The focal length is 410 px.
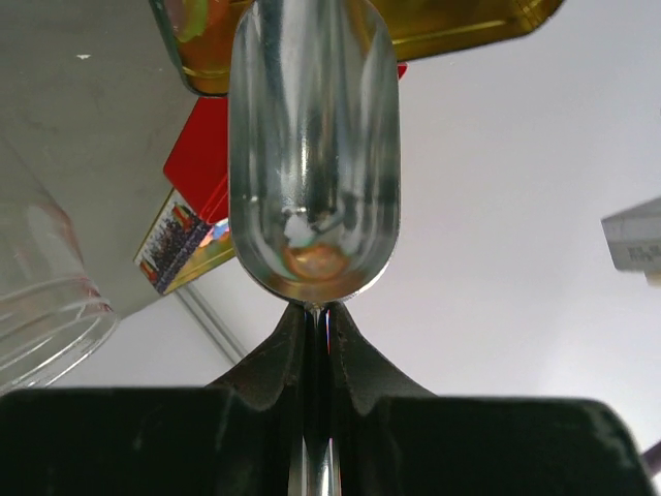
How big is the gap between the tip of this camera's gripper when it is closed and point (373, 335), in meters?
0.546

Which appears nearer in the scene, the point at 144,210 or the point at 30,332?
the point at 30,332

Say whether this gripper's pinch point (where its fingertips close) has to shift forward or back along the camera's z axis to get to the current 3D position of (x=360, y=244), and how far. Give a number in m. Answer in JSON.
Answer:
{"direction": "back", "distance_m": 0.027}

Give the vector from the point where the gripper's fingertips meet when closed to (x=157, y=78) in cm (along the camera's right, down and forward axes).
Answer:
(-10.5, -12.9, 10.2)

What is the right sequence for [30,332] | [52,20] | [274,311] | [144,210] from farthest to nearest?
[274,311] > [144,210] > [52,20] > [30,332]

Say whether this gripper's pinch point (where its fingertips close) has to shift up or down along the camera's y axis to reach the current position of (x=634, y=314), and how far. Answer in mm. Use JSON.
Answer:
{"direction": "down", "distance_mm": 58}

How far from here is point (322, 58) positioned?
0.360 feet

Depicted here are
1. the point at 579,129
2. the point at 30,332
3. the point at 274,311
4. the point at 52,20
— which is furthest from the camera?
the point at 274,311

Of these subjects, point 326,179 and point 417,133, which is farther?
point 417,133

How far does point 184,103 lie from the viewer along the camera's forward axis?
0.294 meters

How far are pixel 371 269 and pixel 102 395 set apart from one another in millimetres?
94

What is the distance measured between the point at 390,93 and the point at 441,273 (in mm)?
495

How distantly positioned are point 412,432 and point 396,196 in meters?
0.097

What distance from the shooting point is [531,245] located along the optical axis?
0.518m

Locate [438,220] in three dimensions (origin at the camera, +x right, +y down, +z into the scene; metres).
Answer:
(0.150, -0.043, 0.562)

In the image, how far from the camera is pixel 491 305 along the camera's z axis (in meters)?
0.568

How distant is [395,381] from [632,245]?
13.7cm

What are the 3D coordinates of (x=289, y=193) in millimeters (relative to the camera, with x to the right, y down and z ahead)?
(-12, -17, 119)

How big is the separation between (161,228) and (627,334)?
57.3cm

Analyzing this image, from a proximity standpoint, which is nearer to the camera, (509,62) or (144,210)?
(144,210)

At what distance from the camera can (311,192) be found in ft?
0.389

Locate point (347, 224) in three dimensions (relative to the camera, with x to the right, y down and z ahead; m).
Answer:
(0.005, -0.008, 0.121)

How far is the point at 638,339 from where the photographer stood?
499 millimetres

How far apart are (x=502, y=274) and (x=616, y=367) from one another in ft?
0.610

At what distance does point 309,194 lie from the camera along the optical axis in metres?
0.119

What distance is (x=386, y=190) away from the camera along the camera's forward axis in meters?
0.122

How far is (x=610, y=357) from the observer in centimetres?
52.1
